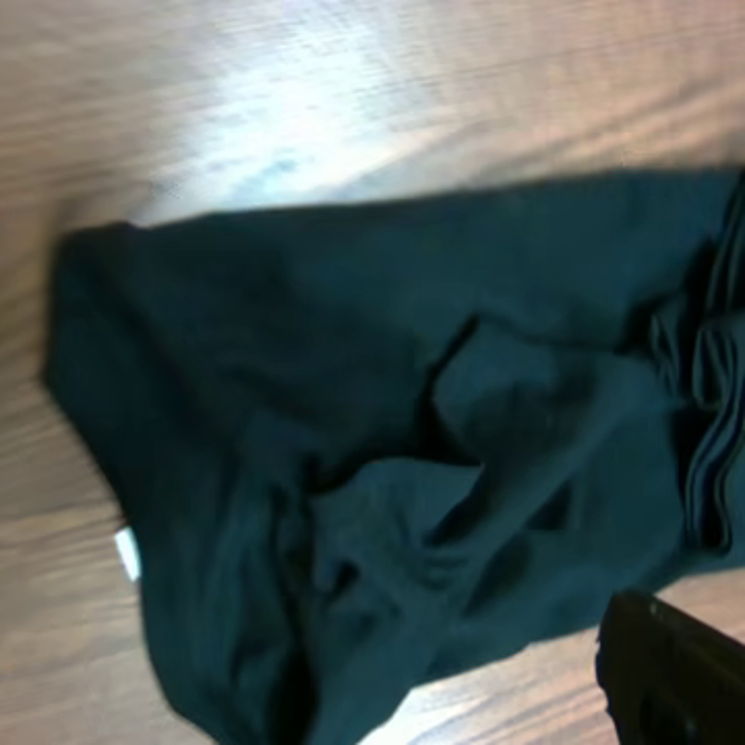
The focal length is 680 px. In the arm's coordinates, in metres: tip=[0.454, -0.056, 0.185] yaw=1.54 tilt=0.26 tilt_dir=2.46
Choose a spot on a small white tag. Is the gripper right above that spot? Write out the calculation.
Small white tag: pixel (127, 547)
Going straight down, the gripper lands at: (208, 347)
Error right in the image ~ -0.037 m
Error up in the image ~ -0.092 m
Image right, in the arm's axes = (cos(yaw), sin(yaw)) = (cos(1.54), sin(1.54)) = (0.031, 1.000)
Image up, in the arm's axes = (-sin(yaw), cos(yaw)) = (-1.000, 0.031)
Move = error right * image right + error up * image up = -0.037 * (0.031, 1.000) + (-0.092) * (-1.000, 0.031) = (0.091, -0.040) m
New position = tip + move = (0.454, -0.056) + (0.091, -0.040) = (0.545, -0.096) m
Distance to move = sqrt(0.091**2 + (-0.040)**2) = 0.099 m
Lined up (within 0.02 m)? 0.099 >= 0.02, so no
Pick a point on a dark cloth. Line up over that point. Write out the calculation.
Dark cloth: pixel (454, 412)
Going straight down, the gripper lands at: (208, 347)
Error right in the image ~ 0.103 m
Error up in the image ~ -0.030 m
Image right, in the arm's axes = (cos(yaw), sin(yaw)) = (cos(1.54), sin(1.54)) = (0.031, 1.000)
Image up, in the arm's axes = (-sin(yaw), cos(yaw)) = (-1.000, 0.031)
Move = error right * image right + error up * image up = 0.103 * (0.031, 1.000) + (-0.030) * (-1.000, 0.031) = (0.033, 0.102) m
New position = tip + move = (0.454, -0.056) + (0.033, 0.102) = (0.487, 0.046) m
Distance to move = sqrt(0.033**2 + 0.102**2) = 0.107 m
Already lined up (within 0.02 m)? 0.107 >= 0.02, so no
